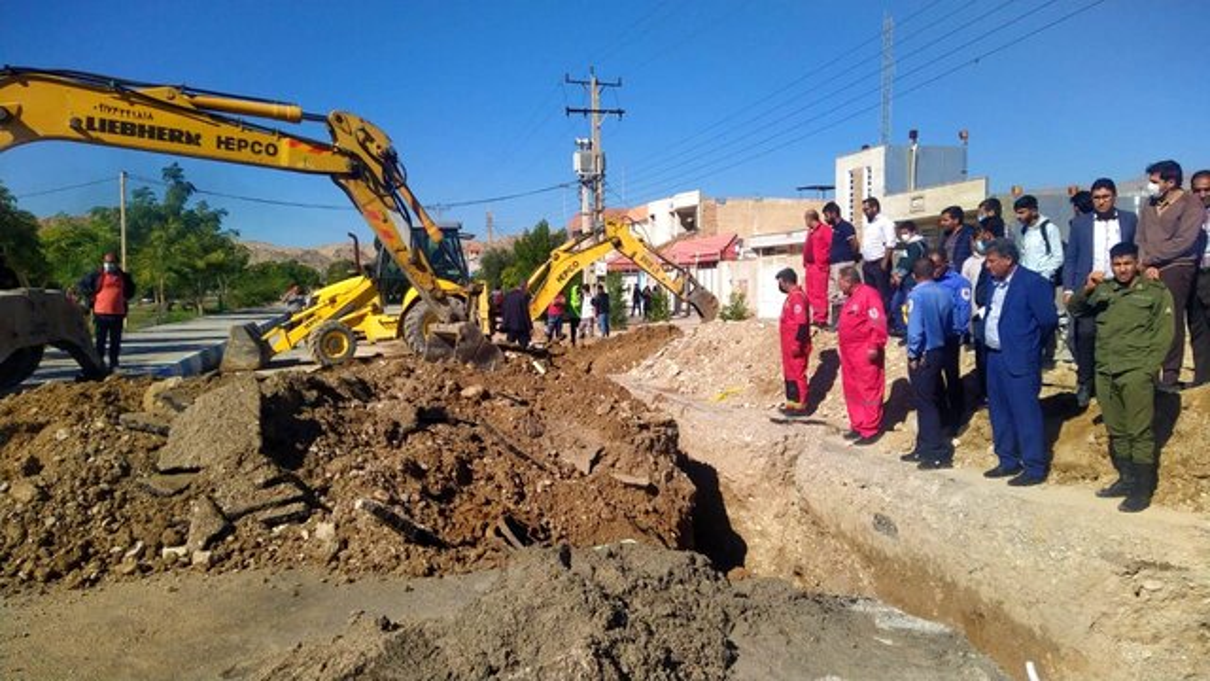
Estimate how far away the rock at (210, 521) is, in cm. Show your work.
Edges: (202, 496), (202, 551)
Real size ≈ 33.8 cm
Apparent size = 551 − 496 = 55 px
Focal length ≈ 790 px
Depth = focal length × real size ÷ apparent size = 790 × 33.8 ÷ 55 = 485.5 cm
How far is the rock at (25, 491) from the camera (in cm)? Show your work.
Edges: (7, 493), (42, 489)
Real size ≈ 22.0 cm
Apparent size = √((42 − 7)² + (493 − 489)²) = 35 px
Depth = focal length × real size ÷ apparent size = 790 × 22.0 ÷ 35 = 496.6 cm
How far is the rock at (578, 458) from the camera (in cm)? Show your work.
Edges: (559, 455), (599, 455)
Real size ≈ 35.0 cm
Apparent size = 599 − 559 = 40 px
Depth = focal length × real size ÷ apparent size = 790 × 35.0 ÷ 40 = 691.2 cm
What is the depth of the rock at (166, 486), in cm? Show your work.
Edges: (136, 483), (194, 481)
Real size ≈ 38.5 cm
Apparent size = √((194 − 136)² + (483 − 481)²) = 58 px
Depth = focal length × real size ÷ apparent size = 790 × 38.5 ÷ 58 = 524.4 cm
